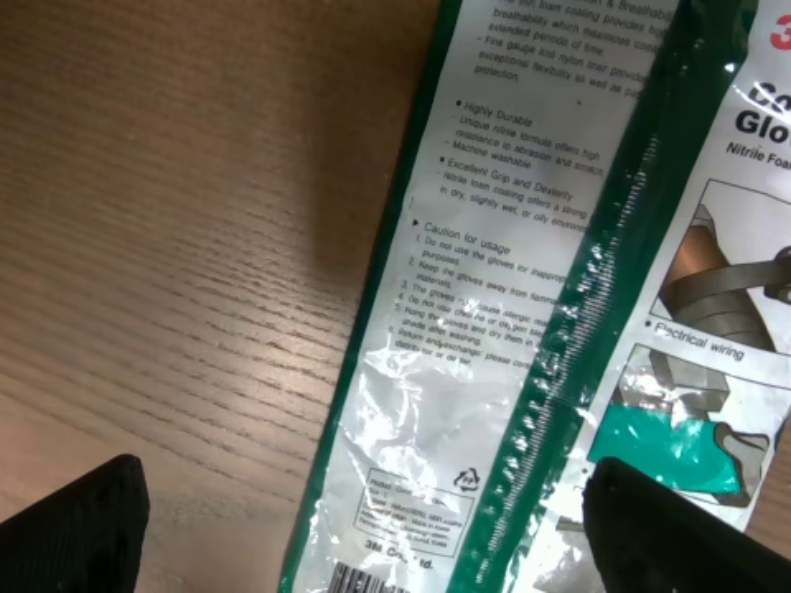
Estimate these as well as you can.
From the end effector fingertips to the glove pack near <541, 331> it is 0.081 meters.
